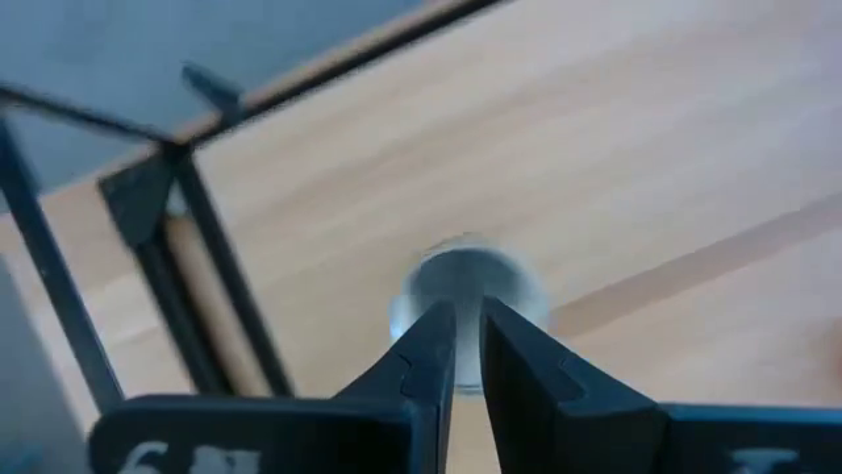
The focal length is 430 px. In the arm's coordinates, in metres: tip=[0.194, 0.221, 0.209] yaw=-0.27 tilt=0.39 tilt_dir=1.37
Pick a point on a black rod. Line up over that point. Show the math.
Black rod: at (30, 223)
Spot straight below the gripper: (449, 279)
Offset right in the picture ≈ -0.346 m
Offset up in the picture ≈ 0.044 m
Picture right, in the arm's axes = (cos(yaw), sin(yaw)) = (cos(-0.27), sin(-0.27)) = (0.964, -0.267)
Picture up, in the arm's axes = (-sin(yaw), cos(yaw)) = (0.267, 0.964)
Move = offset right × picture right + offset up × picture up = -0.346 × (0.964, -0.267) + 0.044 × (0.267, 0.964) = (-0.322, 0.135) m
Target = tip + move = (0.194, 0.221) + (-0.322, 0.135) = (-0.128, 0.356) m
Distance to move = √((-0.322)² + 0.135²) = 0.349 m
Lined up to begin with (within 0.02 m)? 0.349 ≥ 0.02, so no
